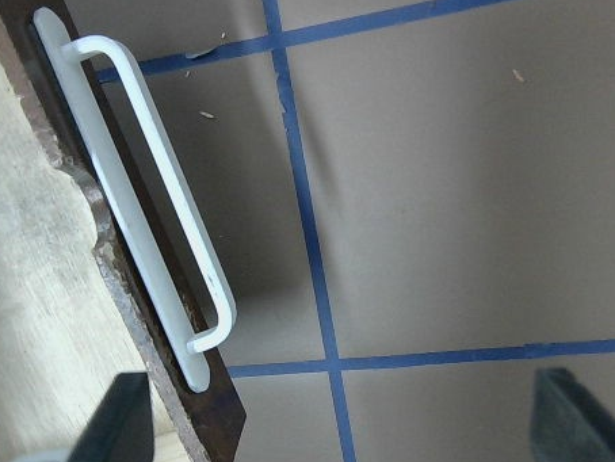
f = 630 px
Tell me the width of the handle at column 65, row 54 in the real world. Answer: I'd put it at 3.7cm.
Tell me how long the handle at column 65, row 54 is, end to end. Answer: Estimated 16.2cm.
